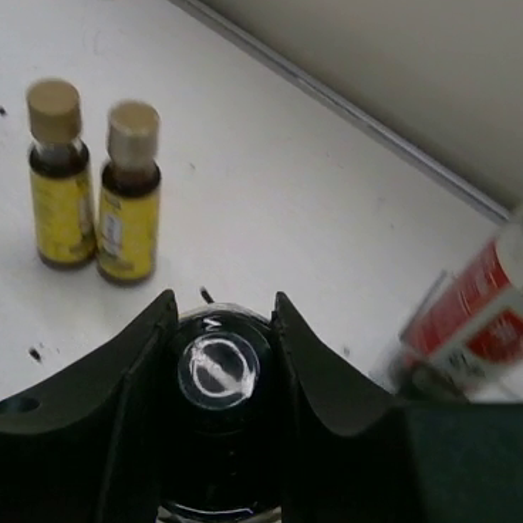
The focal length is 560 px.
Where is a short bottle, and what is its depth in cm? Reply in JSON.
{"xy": [58, 155], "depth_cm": 32.4}
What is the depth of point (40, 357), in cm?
37.2
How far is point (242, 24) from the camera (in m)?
0.66
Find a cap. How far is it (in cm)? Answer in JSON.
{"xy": [53, 100], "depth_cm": 30.1}
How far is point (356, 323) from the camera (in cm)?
43.8
